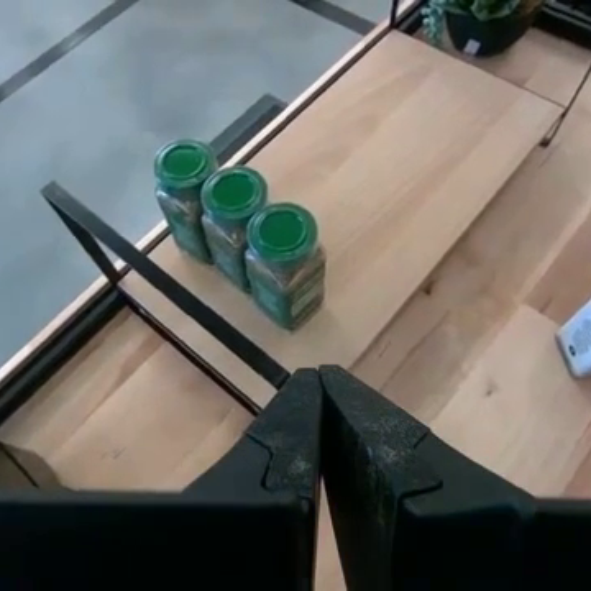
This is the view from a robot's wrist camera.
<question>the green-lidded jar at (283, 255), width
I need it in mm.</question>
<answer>52</answer>
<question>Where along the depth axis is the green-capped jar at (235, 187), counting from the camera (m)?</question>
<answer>0.35</answer>
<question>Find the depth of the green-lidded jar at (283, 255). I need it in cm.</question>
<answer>33</answer>
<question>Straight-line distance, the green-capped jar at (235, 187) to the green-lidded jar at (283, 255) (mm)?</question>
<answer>61</answer>
